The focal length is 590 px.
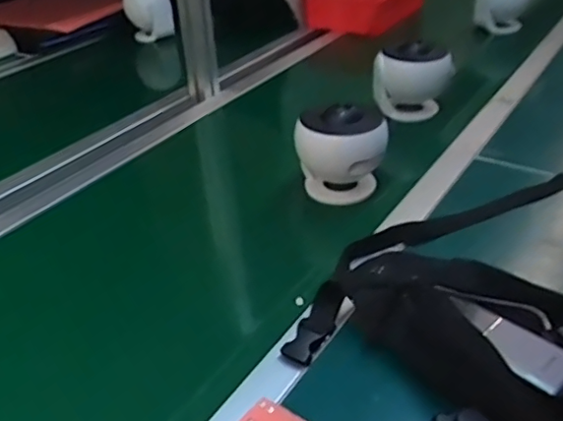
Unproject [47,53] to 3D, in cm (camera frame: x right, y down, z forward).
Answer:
(-54.5, -36.6, 138.2)

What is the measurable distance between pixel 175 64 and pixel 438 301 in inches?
42.44

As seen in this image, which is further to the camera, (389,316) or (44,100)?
(44,100)

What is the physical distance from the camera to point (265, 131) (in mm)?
1633

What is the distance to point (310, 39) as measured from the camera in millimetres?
1487

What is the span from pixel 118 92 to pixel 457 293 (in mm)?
1146

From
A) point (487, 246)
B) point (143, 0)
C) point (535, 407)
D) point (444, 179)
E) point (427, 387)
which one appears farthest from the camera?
point (143, 0)

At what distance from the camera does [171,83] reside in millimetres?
1452

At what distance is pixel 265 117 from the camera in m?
1.618

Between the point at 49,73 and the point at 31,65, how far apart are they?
0.136ft

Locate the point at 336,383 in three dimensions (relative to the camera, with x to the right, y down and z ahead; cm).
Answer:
(5.1, 16.0, 54.9)

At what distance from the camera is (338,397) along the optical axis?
0.543 meters

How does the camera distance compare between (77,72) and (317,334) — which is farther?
(77,72)

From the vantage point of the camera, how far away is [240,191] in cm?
122.1

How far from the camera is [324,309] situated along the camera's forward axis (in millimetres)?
586

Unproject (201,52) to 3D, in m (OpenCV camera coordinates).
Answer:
(-0.145, -0.285, 1.072)

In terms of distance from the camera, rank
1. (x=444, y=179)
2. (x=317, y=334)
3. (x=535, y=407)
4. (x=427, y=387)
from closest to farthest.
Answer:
(x=535, y=407) → (x=427, y=387) → (x=317, y=334) → (x=444, y=179)

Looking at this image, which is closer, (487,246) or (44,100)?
(487,246)

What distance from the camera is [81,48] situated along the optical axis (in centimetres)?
139.2

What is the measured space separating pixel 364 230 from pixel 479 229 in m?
0.398

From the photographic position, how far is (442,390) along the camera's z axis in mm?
484

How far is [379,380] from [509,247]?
0.209 m

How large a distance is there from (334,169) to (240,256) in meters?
0.513
